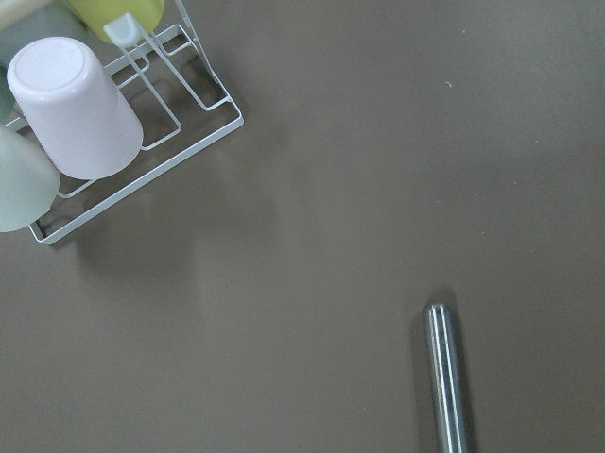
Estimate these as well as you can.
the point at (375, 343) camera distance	38.6 centimetres.
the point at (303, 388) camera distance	38.0 centimetres.
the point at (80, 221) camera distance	41.9 centimetres.
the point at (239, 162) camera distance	43.1 centimetres.
